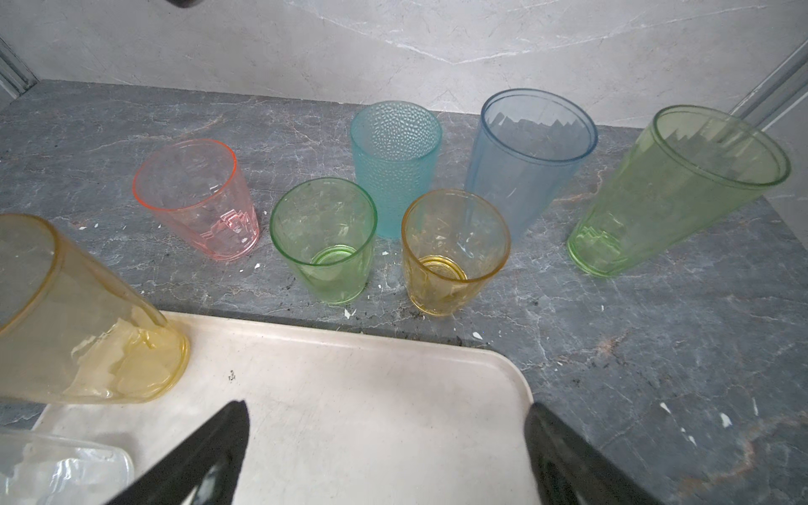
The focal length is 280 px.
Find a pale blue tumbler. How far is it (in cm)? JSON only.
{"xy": [391, 177], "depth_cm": 23.6}
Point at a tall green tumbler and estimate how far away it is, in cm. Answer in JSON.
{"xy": [703, 144], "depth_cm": 23.0}
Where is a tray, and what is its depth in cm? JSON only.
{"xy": [383, 419], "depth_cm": 22.9}
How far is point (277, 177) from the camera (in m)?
0.369
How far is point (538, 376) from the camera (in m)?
0.252
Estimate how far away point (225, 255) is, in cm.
29.3
